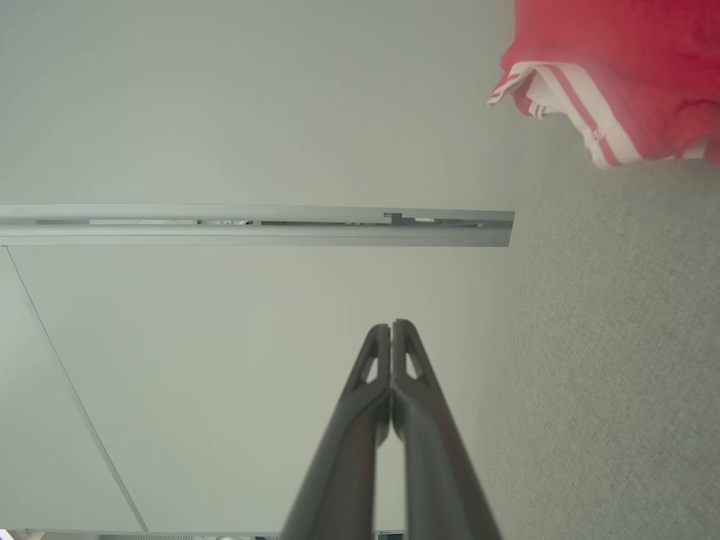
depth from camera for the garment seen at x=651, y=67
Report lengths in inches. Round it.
Somewhere near 6 inches.
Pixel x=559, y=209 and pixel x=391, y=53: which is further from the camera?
Looks like pixel x=391, y=53.
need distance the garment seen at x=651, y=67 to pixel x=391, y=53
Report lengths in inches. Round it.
Somewhere around 21 inches.
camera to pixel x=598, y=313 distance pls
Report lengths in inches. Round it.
Pixel x=598, y=313 sits about 8 inches away.
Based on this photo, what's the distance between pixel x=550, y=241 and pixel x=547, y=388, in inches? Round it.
roughly 4 inches
